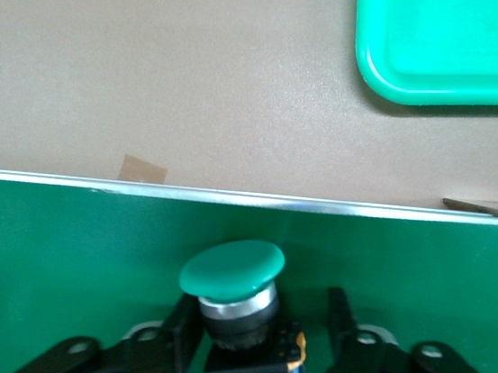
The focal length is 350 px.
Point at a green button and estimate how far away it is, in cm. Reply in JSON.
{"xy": [229, 272], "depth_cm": 12.3}
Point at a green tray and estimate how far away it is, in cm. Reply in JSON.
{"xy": [455, 32], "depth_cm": 20.5}
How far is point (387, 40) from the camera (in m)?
0.21
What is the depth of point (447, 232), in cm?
14.2
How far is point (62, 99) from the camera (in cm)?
22.3
